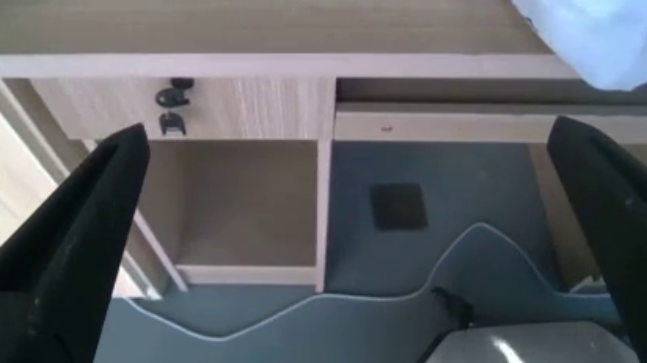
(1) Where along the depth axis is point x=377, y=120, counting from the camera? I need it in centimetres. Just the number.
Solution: 53.5
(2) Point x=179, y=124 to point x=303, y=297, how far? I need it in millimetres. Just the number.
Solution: 627
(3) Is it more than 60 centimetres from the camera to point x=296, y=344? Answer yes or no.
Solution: yes
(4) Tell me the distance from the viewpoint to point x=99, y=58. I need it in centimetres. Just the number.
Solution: 42.4
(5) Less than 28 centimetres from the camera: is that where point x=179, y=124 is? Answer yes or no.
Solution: no
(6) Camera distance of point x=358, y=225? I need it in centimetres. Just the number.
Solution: 112.7
